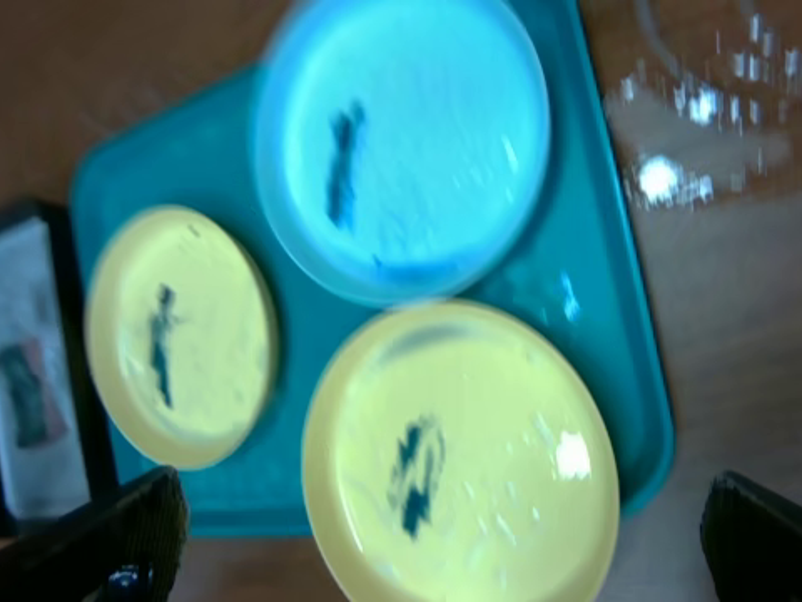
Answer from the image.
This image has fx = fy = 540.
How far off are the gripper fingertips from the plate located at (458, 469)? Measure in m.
0.22m
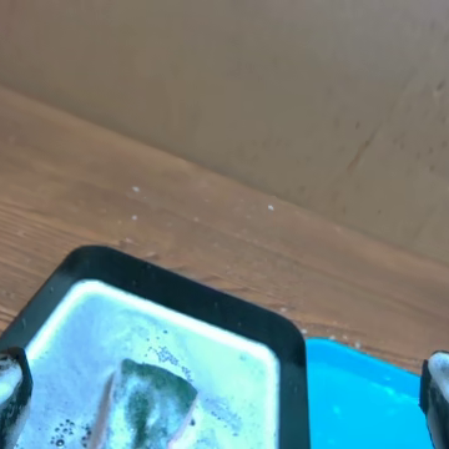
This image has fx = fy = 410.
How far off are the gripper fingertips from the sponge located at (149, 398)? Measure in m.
0.16m
